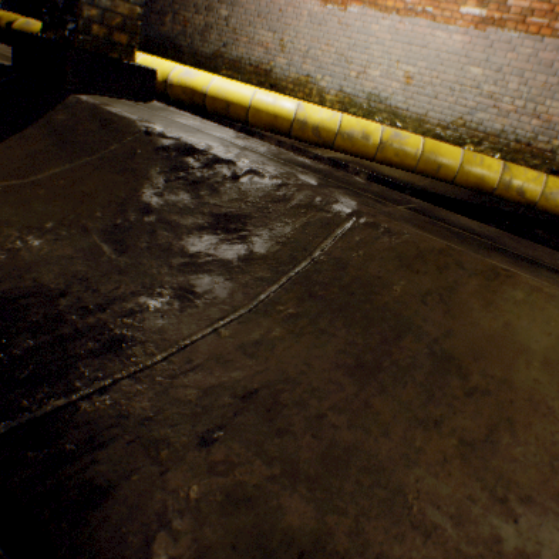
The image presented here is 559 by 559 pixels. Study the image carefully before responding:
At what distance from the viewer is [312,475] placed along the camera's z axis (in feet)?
3.16

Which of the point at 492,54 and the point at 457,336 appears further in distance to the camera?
the point at 492,54

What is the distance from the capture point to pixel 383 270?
1.53 m

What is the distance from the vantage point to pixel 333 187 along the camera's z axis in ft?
6.97

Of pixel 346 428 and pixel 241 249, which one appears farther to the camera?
pixel 241 249

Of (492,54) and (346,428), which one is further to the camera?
(492,54)

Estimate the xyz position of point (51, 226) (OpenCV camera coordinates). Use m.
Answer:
(-0.79, -0.19, 1.75)

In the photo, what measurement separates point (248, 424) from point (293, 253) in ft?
2.37

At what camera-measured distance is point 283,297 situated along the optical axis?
1.47 metres

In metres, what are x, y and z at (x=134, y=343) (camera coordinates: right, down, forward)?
(-0.36, 0.16, 1.26)

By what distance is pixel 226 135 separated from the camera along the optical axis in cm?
280

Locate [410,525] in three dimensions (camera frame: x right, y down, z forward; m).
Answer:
(0.26, 0.47, 0.88)

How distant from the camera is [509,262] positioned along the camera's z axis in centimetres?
161

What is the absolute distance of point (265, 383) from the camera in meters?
1.18

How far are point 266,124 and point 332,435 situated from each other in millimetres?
4312

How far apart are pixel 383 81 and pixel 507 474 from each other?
22.6 ft

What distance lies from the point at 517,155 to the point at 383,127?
2369 millimetres

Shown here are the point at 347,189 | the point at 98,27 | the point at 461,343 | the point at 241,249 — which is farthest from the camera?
the point at 98,27

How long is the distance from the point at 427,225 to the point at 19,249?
58.0 inches

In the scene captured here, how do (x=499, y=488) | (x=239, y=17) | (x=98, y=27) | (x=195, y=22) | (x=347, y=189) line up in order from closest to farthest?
(x=499, y=488)
(x=347, y=189)
(x=98, y=27)
(x=239, y=17)
(x=195, y=22)

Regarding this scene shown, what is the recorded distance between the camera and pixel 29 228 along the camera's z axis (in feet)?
5.64

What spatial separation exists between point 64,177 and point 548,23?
6.09 m

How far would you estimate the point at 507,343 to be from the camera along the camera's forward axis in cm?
127
